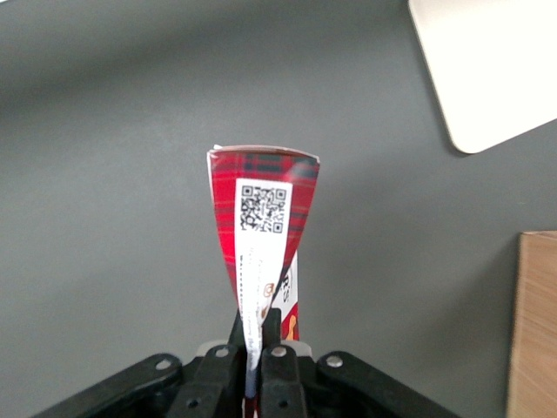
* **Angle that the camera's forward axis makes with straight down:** 9°
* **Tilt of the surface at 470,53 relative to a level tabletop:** 1°
